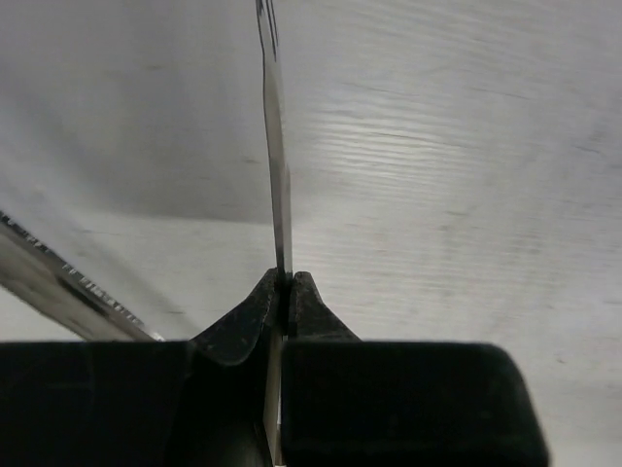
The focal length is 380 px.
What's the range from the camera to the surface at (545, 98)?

148 mm

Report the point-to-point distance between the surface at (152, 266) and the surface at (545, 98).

184 mm

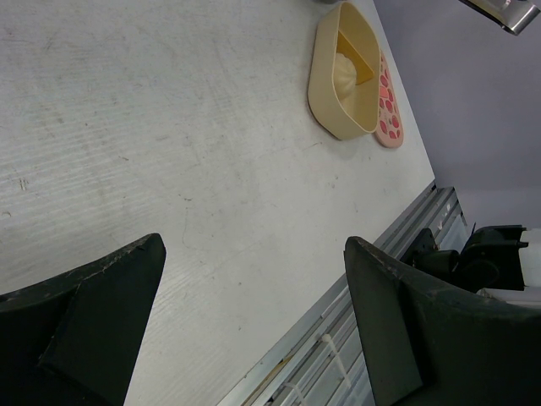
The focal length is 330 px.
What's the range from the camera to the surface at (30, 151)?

203 mm

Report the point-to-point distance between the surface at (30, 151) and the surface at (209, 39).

197 mm

